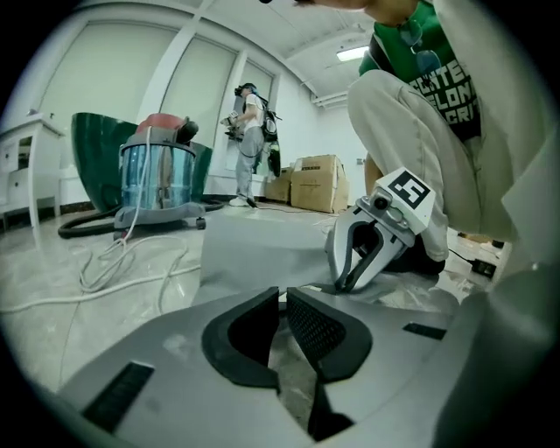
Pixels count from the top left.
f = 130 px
When you look at this photo, can you tell me which of the two, the spot at column 183, row 178 or the spot at column 339, row 142, is positioned farther away from the camera that took it? Answer in JSON.
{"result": "spot at column 339, row 142"}

Pick the nearer of the spot at column 383, row 192 and the spot at column 384, row 279. Answer in JSON.
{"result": "spot at column 383, row 192"}

Can you measure the spot at column 183, row 178 to the spot at column 383, row 192 in millimetres? Answer in JSON.
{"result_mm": 611}

Along the viewing direction, how far away is the spot at column 376, row 210 in millimetres? Answer in JSON.
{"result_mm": 163}

Compared with the spot at column 191, row 297, is the spot at column 353, row 157 closer to the camera? Answer in JSON.
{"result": false}

Work out how far the spot at column 384, row 279 is from the spot at column 353, row 157. I need it in millimetres. Answer in JSON.
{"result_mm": 3067}

So how far is the spot at column 376, row 210 from the spot at column 339, row 142 in millimetres? Answer in JSON.
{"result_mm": 3361}

